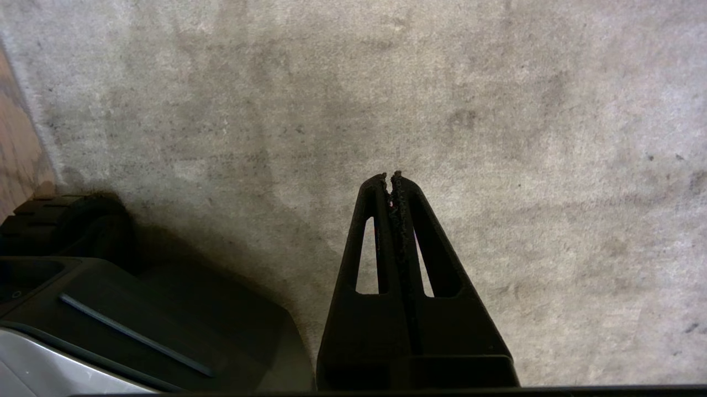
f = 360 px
In this image, is the spot at pixel (560, 293) over 31 centimetres away from the camera?
1) No
2) Yes
2
Tell me how far into the scene the spot at pixel (183, 321) sits, measured from the camera.
1) 4 centimetres
2) 15 centimetres
3) 8 centimetres
4) 29 centimetres
4
Which of the two, the spot at pixel (113, 333) or the spot at pixel (256, 180), is further from the camera?
1) the spot at pixel (256, 180)
2) the spot at pixel (113, 333)
1
So how far away from us is the spot at pixel (377, 135) in this picture?
1) 116 centimetres
2) 69 centimetres
3) 25 centimetres
4) 42 centimetres
4
